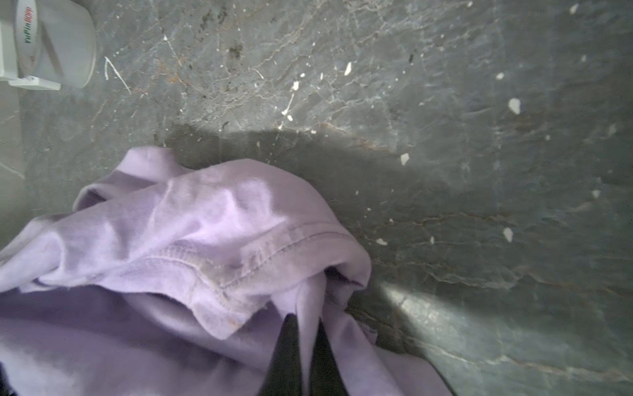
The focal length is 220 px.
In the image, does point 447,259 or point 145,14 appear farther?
point 145,14

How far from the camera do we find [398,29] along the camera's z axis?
12.3cm

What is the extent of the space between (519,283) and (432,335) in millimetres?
50

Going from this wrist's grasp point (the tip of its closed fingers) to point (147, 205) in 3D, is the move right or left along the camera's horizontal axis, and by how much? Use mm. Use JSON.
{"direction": "left", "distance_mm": 79}

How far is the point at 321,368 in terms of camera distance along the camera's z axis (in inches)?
2.55

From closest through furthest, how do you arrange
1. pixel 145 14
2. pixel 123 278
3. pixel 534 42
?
pixel 534 42
pixel 123 278
pixel 145 14

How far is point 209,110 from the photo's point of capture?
0.19 m

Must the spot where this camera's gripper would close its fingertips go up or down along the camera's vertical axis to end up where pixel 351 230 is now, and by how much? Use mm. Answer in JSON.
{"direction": "up", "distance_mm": 30}

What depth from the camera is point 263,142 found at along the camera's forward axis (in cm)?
17.0

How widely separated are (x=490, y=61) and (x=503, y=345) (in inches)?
5.19

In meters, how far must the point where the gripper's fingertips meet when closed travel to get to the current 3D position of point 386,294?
0.07

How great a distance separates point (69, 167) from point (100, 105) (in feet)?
0.43

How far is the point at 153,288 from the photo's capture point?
0.391 feet

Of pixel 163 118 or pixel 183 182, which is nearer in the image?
pixel 183 182

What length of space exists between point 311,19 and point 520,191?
0.492 feet

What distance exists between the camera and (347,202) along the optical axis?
144 mm

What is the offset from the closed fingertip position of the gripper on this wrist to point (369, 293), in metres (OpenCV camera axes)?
(0.043, 0.007, 0.048)

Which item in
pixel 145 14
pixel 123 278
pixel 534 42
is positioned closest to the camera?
pixel 534 42

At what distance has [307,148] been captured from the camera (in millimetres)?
154

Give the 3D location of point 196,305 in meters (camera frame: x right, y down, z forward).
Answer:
(-0.052, 0.049, 0.108)

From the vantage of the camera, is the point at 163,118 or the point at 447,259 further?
the point at 163,118

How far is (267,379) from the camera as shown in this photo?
62 mm

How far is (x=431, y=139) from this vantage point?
120 millimetres

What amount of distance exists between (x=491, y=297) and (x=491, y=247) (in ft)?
0.08

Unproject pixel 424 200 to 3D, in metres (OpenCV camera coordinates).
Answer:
(0.068, 0.002, 0.124)

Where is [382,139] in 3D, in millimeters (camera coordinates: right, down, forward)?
(47, -32, 131)

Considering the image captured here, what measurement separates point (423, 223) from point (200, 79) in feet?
0.67
